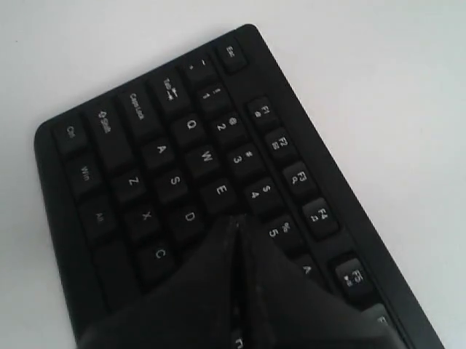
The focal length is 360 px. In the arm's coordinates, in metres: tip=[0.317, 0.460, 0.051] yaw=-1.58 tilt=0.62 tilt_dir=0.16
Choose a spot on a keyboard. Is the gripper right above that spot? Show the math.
Keyboard: pixel (207, 137)
Going straight down, the gripper lands at: (247, 258)
Offset right in the image ≈ -0.020 m
Offset up in the image ≈ 0.059 m
Image right, in the arm's axes = (cos(yaw), sin(yaw)) = (cos(-1.58), sin(-1.58)) = (-0.009, -1.000)
Image up, in the arm's axes = (-sin(yaw), cos(yaw)) = (1.000, -0.009)
Move = offset right × image right + offset up × image up = -0.020 × (-0.009, -1.000) + 0.059 × (1.000, -0.009) = (0.059, 0.019) m
New position = tip + move = (0.317, 0.460) + (0.059, 0.019) = (0.376, 0.479) m
Length of the move = √(0.059² + 0.019²) = 0.062 m
Lined up (within 0.02 m)? 0.062 ≥ 0.02, so no
